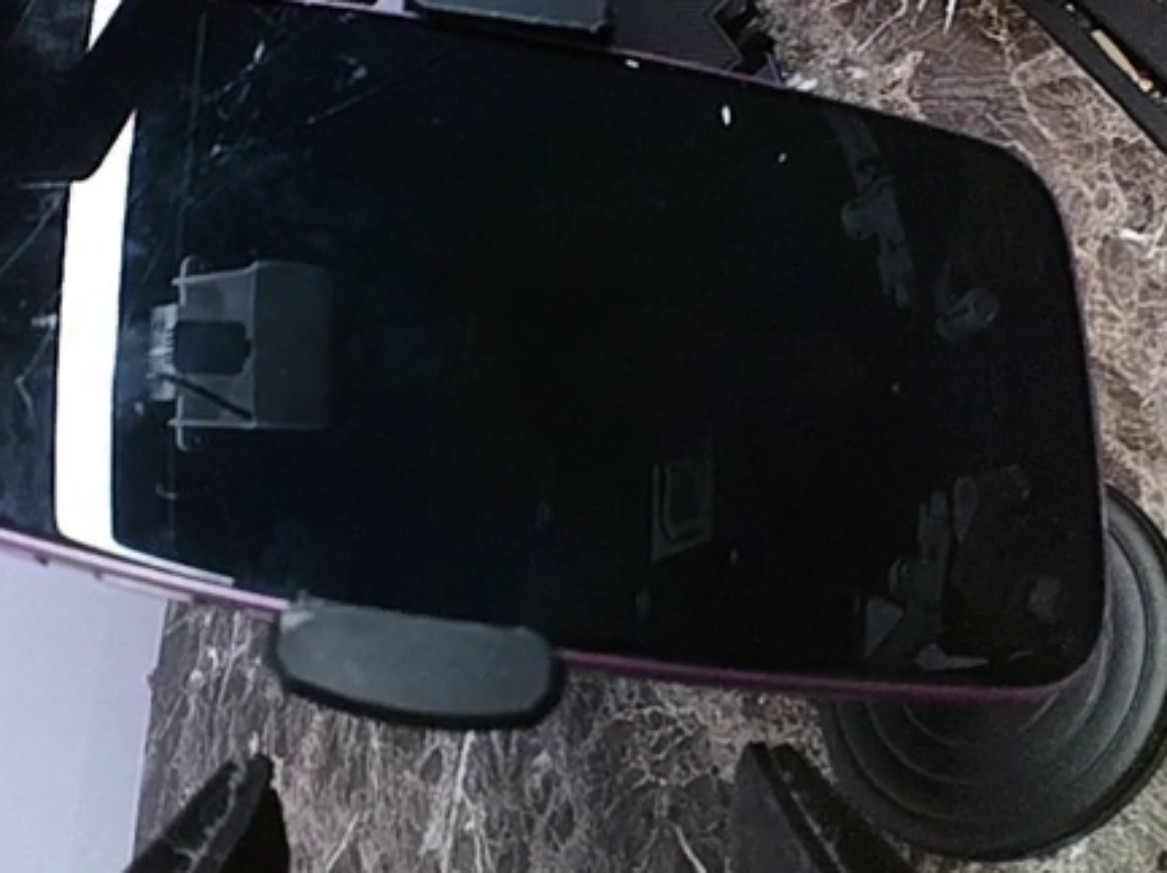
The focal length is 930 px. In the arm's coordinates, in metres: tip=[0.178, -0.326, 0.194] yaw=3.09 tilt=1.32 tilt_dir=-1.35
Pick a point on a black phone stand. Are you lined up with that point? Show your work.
Black phone stand: at (408, 669)
Going straight down, the gripper lands at: (1026, 858)
Offset right in the image ~ 0.018 m (measured in the arm's xy plane; from this camera angle, the point appears left of the landing spot)
Offset up in the image ~ 0.003 m
Image right, in the arm's axes = (cos(yaw), sin(yaw)) = (cos(3.09), sin(3.09)) = (-0.999, 0.052)
Image up, in the arm's axes = (-sin(yaw), cos(yaw)) = (-0.052, -0.999)
Move = offset right * image right + offset up * image up = 0.018 * (-0.999, 0.052) + 0.003 * (-0.052, -0.999) = (-0.018, -0.002) m
Goal = tip + move = (0.178, -0.326) + (-0.018, -0.002) = (0.160, -0.328) m
Distance to move = sqrt((-0.018)**2 + (-0.002)**2) = 0.018 m
Lined up (within 0.02 m)? 0.018 < 0.02, so yes
